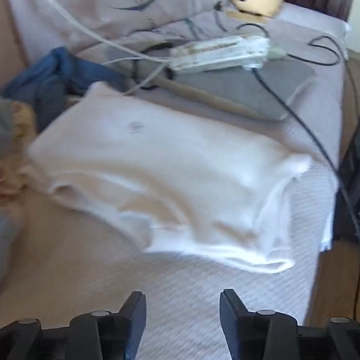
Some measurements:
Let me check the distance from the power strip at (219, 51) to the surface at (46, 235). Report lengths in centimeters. Just about 41.5 cm.
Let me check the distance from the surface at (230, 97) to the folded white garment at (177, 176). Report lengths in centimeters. Just about 23.8 cm.
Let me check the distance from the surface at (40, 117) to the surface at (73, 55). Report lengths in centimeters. Just about 20.8 cm.
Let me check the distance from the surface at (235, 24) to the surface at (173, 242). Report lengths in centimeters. Just about 107.7 cm.
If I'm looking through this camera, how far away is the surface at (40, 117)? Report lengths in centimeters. Roughly 49.5 cm from the viewpoint.
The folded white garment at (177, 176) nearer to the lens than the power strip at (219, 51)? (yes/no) Yes
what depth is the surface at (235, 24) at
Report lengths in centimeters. The camera is 115.3 cm from the surface at (235, 24).
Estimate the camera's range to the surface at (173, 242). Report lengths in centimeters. I'd estimate 31.7 cm.
